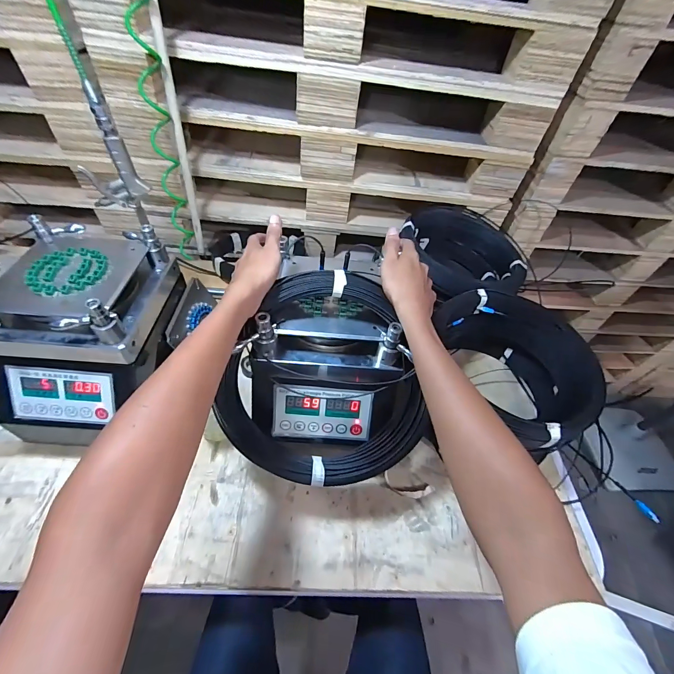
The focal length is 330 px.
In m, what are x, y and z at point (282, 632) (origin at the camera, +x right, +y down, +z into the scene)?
(-0.164, 0.892, 1.002)

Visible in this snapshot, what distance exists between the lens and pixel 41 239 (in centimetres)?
54.4

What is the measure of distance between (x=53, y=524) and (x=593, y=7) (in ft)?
3.517

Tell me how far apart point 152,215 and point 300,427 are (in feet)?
2.615

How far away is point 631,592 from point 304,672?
1.242 metres

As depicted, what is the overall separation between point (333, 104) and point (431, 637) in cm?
154.4

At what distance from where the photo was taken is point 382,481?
60.1 cm

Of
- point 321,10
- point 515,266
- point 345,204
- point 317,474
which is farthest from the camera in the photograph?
point 345,204

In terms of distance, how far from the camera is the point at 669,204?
3.084ft

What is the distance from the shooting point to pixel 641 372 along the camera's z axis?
5.114ft

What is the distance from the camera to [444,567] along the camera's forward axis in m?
0.528

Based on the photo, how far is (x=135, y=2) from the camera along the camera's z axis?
2.018ft

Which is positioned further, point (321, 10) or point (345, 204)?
point (345, 204)

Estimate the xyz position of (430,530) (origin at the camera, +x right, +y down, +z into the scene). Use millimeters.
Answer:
(157, 325, 559)

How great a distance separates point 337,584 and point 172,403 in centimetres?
41.4

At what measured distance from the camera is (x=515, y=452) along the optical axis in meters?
0.291

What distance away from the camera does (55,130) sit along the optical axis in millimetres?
827

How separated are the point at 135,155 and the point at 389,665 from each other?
3.986 ft

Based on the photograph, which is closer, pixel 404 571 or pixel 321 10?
pixel 404 571

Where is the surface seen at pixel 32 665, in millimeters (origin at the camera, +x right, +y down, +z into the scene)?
(-150, 162, 164)

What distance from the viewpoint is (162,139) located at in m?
0.818

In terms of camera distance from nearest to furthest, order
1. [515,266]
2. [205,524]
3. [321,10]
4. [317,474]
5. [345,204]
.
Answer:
1. [317,474]
2. [205,524]
3. [321,10]
4. [515,266]
5. [345,204]

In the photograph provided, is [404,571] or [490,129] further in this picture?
[490,129]
